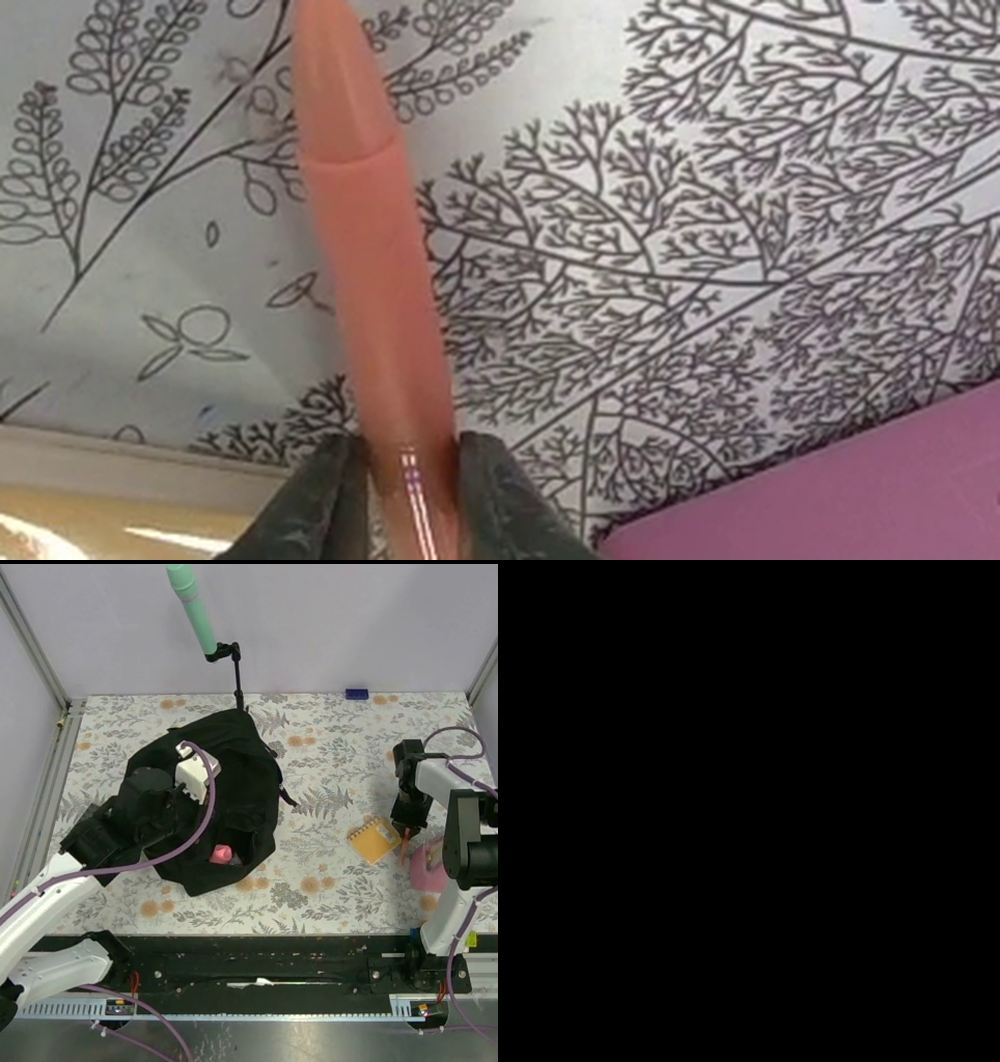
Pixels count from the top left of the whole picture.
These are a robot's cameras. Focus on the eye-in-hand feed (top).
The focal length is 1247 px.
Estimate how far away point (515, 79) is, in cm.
13.0
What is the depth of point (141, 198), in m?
0.129
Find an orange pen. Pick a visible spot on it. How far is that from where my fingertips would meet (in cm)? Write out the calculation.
Where the fingertips would meet: at (409, 457), depth ≈ 14.9 cm
Orange pen: at (366, 177), depth ≈ 12.4 cm
Ahead = object depth − fingertip depth = 12.4 − 14.9 = -2.5 cm
Right of the fingertips ≈ -0.4 cm
Down from the fingertips ≈ -3.1 cm
Straight-line distance = √(ahead² + right² + down²) = √((-2.5)² + (-0.4)² + (-3.1)²) = 4.0 cm
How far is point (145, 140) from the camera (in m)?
0.125
